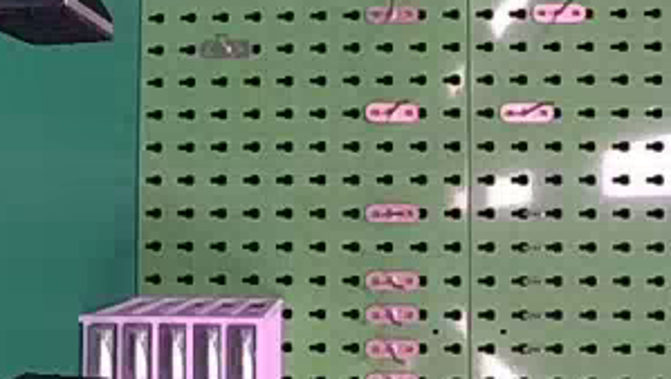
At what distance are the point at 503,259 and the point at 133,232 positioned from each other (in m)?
0.55

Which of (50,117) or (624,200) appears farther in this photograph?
(624,200)

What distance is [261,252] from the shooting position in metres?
0.72

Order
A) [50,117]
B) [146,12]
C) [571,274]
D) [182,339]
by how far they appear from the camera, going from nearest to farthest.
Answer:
[50,117] < [182,339] < [571,274] < [146,12]

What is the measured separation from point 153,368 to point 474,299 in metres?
0.44

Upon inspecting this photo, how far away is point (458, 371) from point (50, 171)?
0.59m

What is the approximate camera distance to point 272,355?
64.7 cm

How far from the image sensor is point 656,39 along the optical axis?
71.8 centimetres

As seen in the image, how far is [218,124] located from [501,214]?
0.44 metres

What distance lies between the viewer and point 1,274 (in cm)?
44.6

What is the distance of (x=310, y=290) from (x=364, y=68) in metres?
0.34

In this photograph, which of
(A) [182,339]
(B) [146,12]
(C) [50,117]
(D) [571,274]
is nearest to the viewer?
(C) [50,117]

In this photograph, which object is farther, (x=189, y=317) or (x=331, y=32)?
(x=331, y=32)

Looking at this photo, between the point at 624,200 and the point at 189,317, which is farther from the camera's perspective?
the point at 624,200

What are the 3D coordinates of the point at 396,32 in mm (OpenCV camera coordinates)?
(91, -234, 732)

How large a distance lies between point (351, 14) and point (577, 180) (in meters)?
0.42

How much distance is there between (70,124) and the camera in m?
0.56

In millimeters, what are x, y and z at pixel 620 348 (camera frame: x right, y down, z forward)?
(423, 237, 704)

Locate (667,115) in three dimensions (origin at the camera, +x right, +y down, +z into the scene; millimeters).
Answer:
(490, -109, 710)

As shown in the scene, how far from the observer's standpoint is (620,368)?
69.0 cm

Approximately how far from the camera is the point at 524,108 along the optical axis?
0.72 meters

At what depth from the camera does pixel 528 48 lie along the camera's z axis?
2.379 ft

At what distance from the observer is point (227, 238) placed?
721mm
